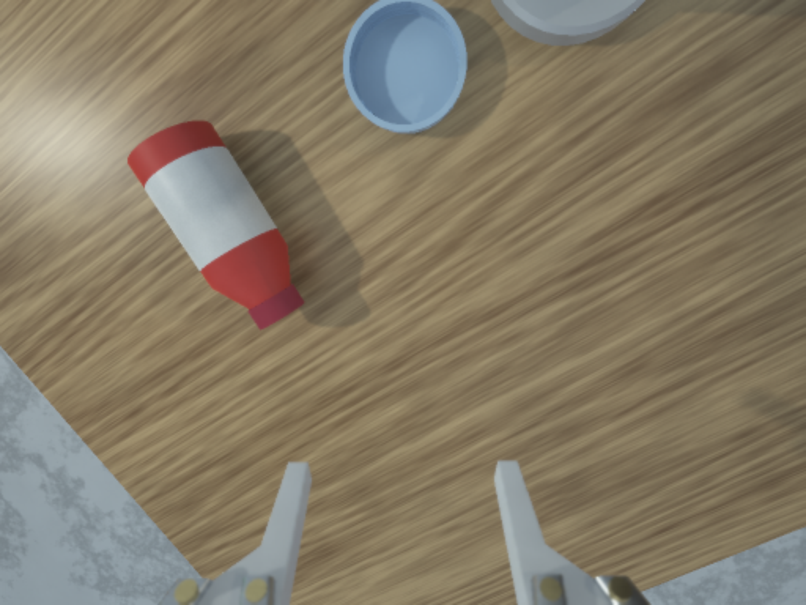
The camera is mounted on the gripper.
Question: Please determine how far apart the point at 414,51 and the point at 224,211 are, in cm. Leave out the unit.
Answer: 13.2

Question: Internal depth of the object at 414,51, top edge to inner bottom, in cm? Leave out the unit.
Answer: 1.5

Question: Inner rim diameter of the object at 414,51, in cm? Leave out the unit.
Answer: 5.7

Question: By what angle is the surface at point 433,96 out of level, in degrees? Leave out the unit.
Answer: 0

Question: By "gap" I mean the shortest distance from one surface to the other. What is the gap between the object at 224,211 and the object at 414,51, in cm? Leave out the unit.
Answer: 7.2

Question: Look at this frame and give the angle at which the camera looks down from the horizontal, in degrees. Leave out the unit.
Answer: 74

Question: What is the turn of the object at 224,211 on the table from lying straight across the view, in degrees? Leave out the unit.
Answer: 60

